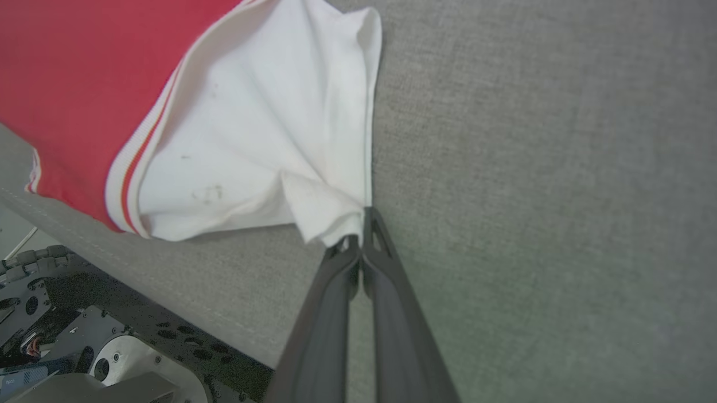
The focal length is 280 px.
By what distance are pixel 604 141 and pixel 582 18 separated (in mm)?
55

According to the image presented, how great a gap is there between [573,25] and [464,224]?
97mm

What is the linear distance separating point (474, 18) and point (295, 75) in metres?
0.084

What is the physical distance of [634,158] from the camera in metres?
0.105

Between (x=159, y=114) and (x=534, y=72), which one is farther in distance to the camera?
(x=159, y=114)

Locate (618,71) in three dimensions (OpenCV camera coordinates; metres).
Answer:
(0.106, -0.053, 0.109)

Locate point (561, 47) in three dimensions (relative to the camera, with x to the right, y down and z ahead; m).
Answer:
(0.085, -0.065, 0.113)

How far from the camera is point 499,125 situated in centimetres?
11.8

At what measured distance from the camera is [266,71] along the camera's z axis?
0.134m

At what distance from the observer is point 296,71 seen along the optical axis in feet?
0.428

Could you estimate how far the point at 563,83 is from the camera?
0.113 metres

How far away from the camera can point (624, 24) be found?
112 millimetres

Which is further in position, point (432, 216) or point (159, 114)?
point (159, 114)

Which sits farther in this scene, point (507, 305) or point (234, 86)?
point (234, 86)

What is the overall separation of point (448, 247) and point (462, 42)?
89 mm

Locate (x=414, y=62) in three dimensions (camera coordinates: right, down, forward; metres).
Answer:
(0.025, -0.063, 0.125)

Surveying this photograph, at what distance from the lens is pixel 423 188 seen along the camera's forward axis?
12.5 centimetres

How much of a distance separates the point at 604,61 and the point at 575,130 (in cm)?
3.1

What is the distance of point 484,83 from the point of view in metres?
0.119

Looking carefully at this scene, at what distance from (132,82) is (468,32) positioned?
18.5 centimetres

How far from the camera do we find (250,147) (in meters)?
0.130
